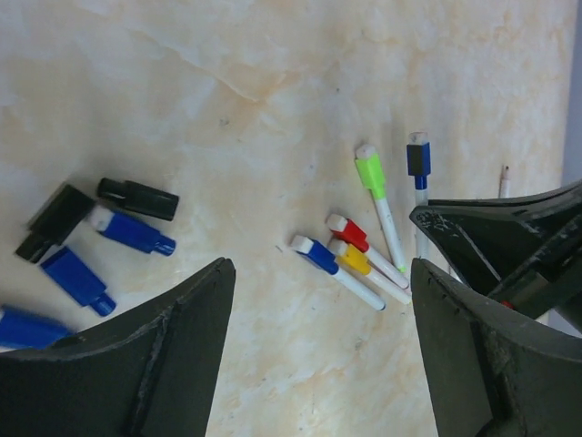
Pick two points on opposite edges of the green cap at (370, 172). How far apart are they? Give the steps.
Physical span ≈ 4.2 cm
Endpoints: (363, 145), (378, 199)
Span in the image = sqrt((378 - 363)^2 + (199 - 145)^2) = 56 px
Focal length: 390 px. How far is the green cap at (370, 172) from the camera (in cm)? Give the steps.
Depth = focal length * physical span / span in the image = 390 * 4.2 / 56 = 29.2 cm
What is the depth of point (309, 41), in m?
0.239
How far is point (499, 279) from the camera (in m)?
0.249
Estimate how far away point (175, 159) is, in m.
0.194
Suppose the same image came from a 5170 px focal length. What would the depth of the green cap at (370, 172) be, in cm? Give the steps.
Depth = focal length * physical span / span in the image = 5170 * 4.2 / 56 = 387.8 cm
